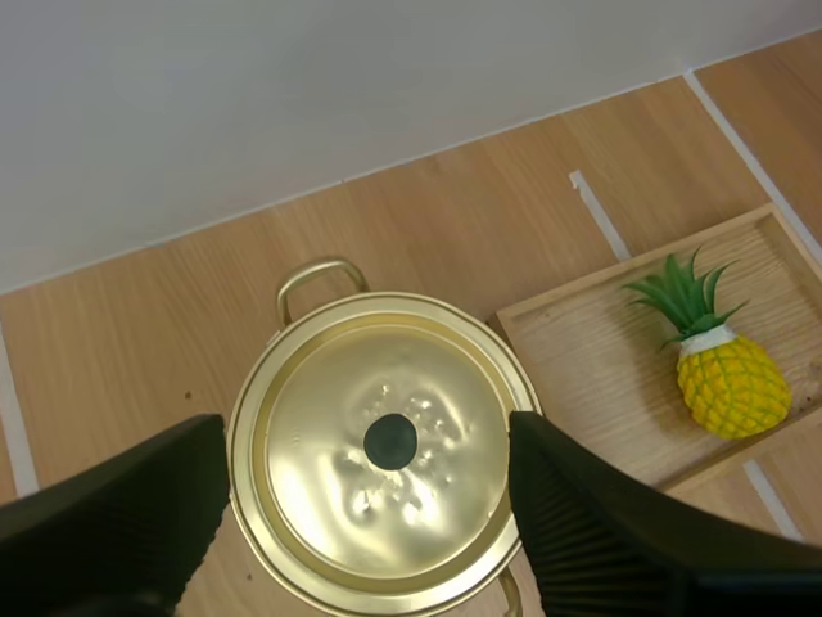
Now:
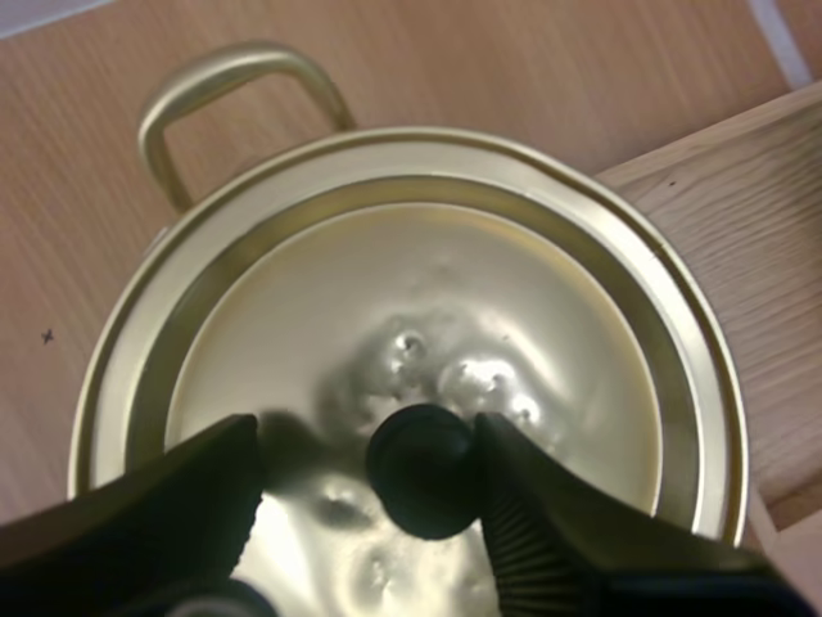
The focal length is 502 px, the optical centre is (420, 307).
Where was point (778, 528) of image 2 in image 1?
hidden
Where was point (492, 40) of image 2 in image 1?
[445, 235]
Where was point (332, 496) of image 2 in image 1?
[349, 462]
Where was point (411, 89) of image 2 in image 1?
[399, 261]
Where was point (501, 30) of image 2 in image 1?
[450, 229]
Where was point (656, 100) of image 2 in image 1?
[540, 268]
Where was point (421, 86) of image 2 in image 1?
[404, 260]
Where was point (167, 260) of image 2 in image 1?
[281, 347]
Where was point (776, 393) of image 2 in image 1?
[614, 440]
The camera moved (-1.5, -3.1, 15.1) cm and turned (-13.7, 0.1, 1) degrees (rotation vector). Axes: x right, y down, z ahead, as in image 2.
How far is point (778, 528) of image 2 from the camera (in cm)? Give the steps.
Same point in image 1: hidden, so can't triangulate
Depth by eye ≈ 19.0 cm
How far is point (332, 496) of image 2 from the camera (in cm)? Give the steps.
Same point in image 1: (349, 462)
Lens distortion: small
With the camera's turn undone = (349, 462) rotated by (13.7, -0.1, -1) degrees = (353, 339)
Parallax in y = 339 − 496 = -157 px
Pixels from centre = 339 − 307 = 32 px
Depth = (focal length × move down − pixels from centre × move ahead) ÷ parallax = (502 × (-3.1) − 32 × 15.1) ÷ (-157) = (-1556.2 − 483.2) ÷ (-157) = -2039.4 ÷ (-157) = 13.0 cm
